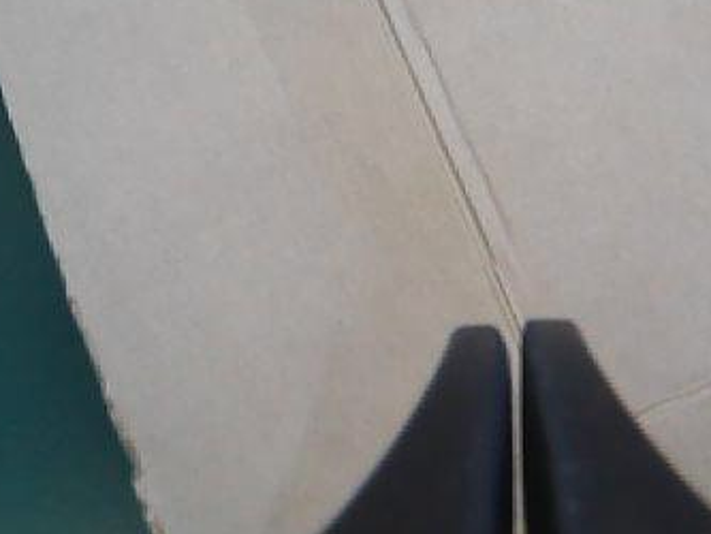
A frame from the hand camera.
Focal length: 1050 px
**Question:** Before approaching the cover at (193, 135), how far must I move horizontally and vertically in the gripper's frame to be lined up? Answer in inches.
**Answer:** Left 3.4 in / down 1.3 in.

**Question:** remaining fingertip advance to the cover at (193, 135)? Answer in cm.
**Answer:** 17.0 cm.

